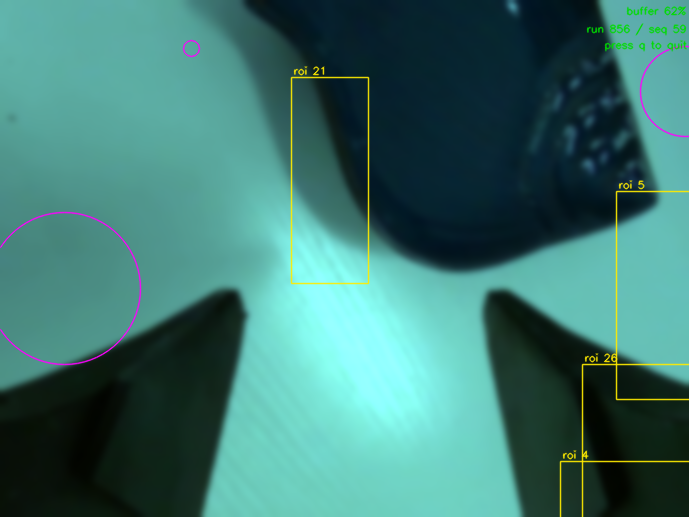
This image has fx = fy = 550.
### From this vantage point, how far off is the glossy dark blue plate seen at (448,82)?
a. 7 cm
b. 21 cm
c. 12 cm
b.

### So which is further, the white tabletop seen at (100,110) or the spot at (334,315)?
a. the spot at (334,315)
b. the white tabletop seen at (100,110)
a.

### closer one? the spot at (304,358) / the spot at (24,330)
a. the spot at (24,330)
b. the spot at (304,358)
a.

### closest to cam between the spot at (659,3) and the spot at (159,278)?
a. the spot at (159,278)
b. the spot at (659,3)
a.

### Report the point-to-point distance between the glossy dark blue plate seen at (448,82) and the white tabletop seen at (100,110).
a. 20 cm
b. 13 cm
b.

